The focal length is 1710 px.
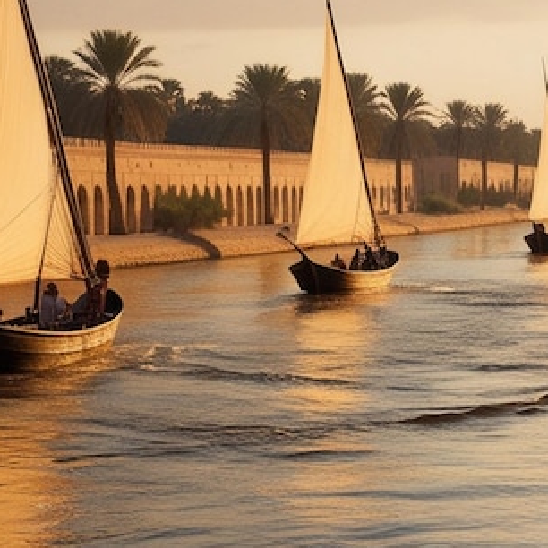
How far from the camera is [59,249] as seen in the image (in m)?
27.1

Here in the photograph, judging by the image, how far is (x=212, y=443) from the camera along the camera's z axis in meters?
18.8

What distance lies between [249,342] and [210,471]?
49.6 feet

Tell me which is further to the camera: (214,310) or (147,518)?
(214,310)

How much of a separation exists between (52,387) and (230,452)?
22.0 ft

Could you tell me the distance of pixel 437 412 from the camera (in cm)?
2144

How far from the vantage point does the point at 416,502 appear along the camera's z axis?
14.7 metres

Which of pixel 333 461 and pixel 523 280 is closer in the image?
pixel 333 461

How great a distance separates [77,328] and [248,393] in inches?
153

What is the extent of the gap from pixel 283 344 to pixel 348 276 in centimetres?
1284

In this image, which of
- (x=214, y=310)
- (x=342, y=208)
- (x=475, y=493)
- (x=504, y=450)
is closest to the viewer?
(x=475, y=493)

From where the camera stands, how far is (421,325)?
118ft

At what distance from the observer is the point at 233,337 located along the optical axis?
32867 millimetres

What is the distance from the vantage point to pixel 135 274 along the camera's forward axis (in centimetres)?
5646

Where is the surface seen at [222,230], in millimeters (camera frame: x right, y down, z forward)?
(-2291, -1970, 76676)

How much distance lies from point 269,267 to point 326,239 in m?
15.7

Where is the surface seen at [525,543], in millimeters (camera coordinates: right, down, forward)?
(1863, 1994, 12703)

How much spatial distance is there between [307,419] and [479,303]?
22.4 metres

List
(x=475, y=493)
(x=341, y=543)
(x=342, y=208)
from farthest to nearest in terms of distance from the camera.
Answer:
(x=342, y=208)
(x=475, y=493)
(x=341, y=543)

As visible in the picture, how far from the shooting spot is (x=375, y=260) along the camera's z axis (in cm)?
4718

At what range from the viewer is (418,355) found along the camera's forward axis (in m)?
29.5

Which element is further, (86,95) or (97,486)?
(86,95)

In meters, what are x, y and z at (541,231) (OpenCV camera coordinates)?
(10.78, -1.69, 68.74)
